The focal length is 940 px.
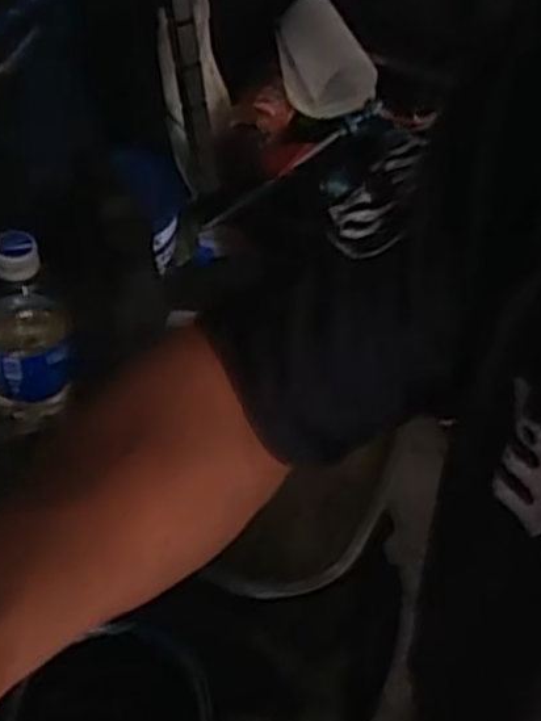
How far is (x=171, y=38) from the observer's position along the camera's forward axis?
73.5cm

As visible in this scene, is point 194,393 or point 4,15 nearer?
point 194,393

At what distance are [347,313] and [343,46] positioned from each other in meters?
0.514

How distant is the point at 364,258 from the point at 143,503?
0.400 ft

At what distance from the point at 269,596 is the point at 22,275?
265mm

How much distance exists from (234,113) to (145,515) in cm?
54.1

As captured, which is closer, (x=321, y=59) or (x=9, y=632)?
(x=9, y=632)

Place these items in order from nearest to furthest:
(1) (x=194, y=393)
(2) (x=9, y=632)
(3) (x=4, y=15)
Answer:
(2) (x=9, y=632) < (1) (x=194, y=393) < (3) (x=4, y=15)

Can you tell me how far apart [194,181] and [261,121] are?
0.087 meters

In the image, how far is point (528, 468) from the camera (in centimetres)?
31.4

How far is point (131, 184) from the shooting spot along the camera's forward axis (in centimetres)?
80.7

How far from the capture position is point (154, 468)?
0.350 metres

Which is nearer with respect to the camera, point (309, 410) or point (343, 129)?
point (309, 410)

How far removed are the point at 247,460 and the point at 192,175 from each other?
1.438ft

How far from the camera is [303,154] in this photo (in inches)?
32.95

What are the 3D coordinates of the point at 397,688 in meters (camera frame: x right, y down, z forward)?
(0.080, 0.208, 0.601)

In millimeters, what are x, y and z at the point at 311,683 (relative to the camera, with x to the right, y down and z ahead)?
(25, 197, 574)

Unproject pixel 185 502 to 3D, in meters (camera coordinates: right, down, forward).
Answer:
(-0.033, 0.055, 0.366)

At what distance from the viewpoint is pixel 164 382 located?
370mm

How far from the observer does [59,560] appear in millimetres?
295

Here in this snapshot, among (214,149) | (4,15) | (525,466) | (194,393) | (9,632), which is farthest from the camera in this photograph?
(214,149)

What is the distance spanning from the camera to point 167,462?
35.6 cm

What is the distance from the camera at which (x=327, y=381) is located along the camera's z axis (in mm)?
380
